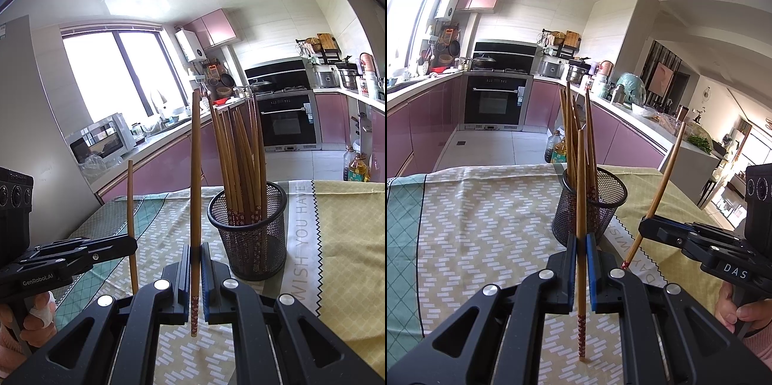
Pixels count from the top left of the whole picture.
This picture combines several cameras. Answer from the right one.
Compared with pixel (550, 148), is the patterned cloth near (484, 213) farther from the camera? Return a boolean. False
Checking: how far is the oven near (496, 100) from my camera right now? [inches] That's 74.8 in.
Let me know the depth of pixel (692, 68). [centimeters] Roughly 307.9 cm.
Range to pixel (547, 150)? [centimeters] I'd estimate 182.5 cm.
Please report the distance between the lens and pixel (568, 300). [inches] 2.7 in or so.
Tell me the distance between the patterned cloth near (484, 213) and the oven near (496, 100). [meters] Looks like 2.202 m.
